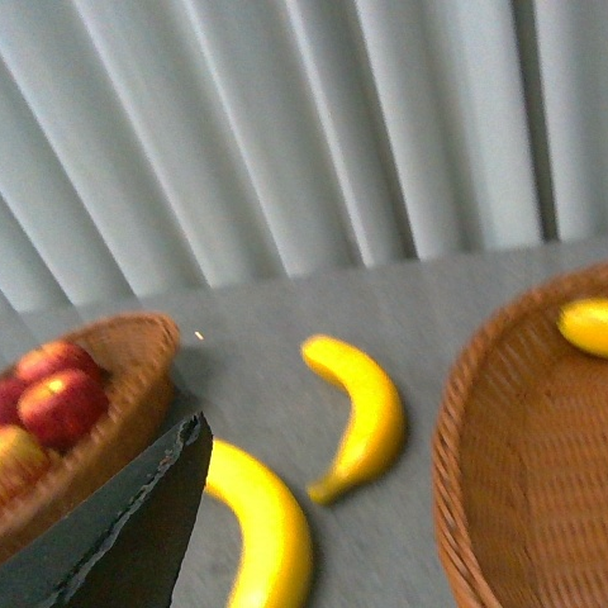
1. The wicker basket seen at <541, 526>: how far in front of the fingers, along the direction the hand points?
Measured along the approach axis, the fingertips are short of the wicker basket seen at <541, 526> by 0.107 meters.
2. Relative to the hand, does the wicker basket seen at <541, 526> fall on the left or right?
To reach the wicker basket seen at <541, 526>, the hand has to go right.
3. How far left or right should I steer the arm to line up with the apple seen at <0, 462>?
The off-center distance of the apple seen at <0, 462> from the gripper centerline is 0.291 meters to the left.
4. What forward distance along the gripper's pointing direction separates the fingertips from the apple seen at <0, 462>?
The axial distance from the jaws to the apple seen at <0, 462> is 0.204 meters.
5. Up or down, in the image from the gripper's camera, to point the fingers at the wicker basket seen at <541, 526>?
To face the wicker basket seen at <541, 526> head-on, the arm should shift in its camera frame down.
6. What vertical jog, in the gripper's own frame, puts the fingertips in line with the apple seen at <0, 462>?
The TCP, moving up or down in the gripper frame to center on the apple seen at <0, 462>, needs to go 0.232 meters down.
